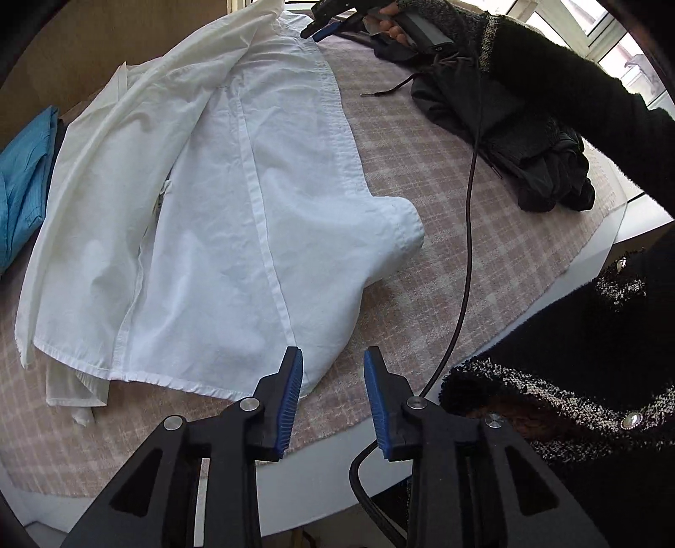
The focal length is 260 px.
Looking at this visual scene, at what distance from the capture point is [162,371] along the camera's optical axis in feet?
0.412

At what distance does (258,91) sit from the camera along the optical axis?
0.233 meters

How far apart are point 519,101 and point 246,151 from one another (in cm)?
34.3

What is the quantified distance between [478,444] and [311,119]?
0.291 meters

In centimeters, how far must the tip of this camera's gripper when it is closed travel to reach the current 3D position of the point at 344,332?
4.1

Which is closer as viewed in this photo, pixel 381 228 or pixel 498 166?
pixel 381 228

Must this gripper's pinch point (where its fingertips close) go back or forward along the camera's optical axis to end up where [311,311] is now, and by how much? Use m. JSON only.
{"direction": "forward", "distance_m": 0.043}

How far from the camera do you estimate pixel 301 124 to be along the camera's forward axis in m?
0.229

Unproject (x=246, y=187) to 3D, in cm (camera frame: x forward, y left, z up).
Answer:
(20.1, 7.4, 8.3)

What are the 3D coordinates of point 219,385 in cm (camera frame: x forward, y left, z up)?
(14.6, 7.3, -6.4)

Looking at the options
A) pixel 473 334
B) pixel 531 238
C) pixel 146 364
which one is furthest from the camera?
pixel 531 238

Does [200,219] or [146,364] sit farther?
[200,219]

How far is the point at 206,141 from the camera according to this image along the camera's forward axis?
205 mm

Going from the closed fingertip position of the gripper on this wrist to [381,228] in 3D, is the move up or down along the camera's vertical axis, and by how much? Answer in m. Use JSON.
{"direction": "up", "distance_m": 0.071}

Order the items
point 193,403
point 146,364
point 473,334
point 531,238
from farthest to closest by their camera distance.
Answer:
point 531,238 → point 473,334 → point 193,403 → point 146,364

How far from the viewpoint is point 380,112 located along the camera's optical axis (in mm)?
258

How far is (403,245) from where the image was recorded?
163 mm

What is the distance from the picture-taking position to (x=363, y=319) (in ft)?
0.646

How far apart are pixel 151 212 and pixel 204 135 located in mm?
102

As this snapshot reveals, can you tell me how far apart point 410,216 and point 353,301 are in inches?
2.73

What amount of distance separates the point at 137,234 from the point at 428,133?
0.324 meters

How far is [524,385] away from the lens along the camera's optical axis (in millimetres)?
122

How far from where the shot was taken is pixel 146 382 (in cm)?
11.7

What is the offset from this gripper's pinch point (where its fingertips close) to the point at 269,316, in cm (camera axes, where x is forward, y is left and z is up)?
(4.8, 4.5, 1.2)

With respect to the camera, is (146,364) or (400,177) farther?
(400,177)

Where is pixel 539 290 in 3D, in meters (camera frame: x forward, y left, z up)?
(0.245, -0.252, -0.006)
